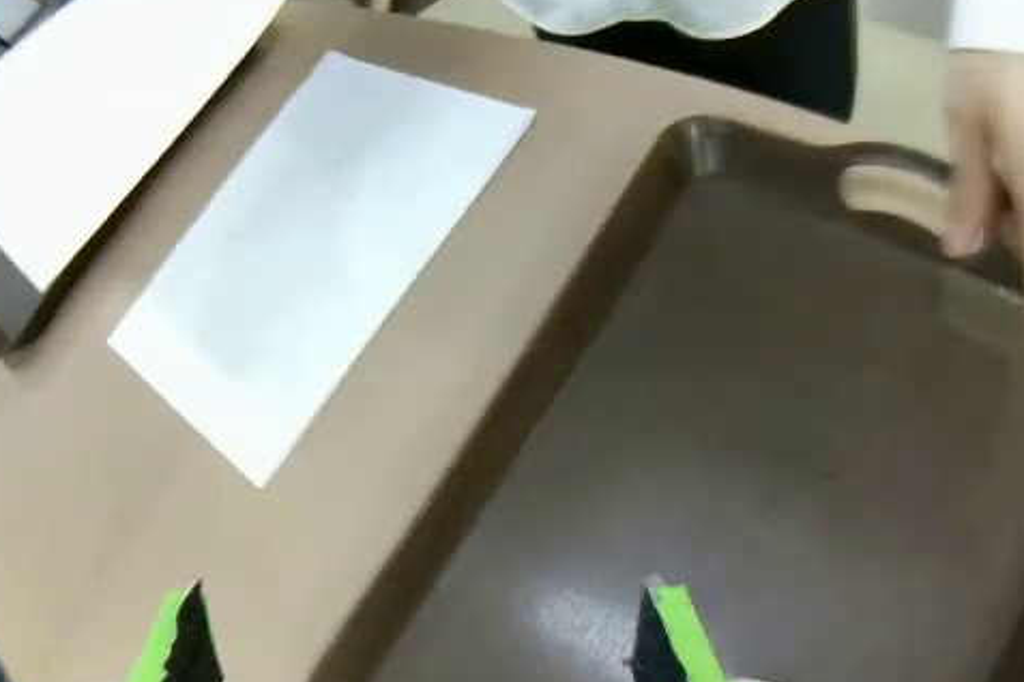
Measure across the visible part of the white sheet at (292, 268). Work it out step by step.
True span ≈ 29.7 cm
Endpoints: (183, 417), (429, 82)
Span in pixels = √((429 − 183)² + (417 − 82)²) = 416 px
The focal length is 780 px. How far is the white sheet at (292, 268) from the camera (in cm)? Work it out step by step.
Distance from the camera = focal length × true span / span in pixels = 780 × 29.7 / 416 = 55.7 cm
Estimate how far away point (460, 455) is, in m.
0.380
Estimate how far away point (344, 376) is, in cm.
46.5
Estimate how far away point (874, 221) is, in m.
0.358
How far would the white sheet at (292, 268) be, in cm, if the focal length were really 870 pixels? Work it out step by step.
Distance from the camera = focal length × true span / span in pixels = 870 × 29.7 / 416 = 62.1 cm
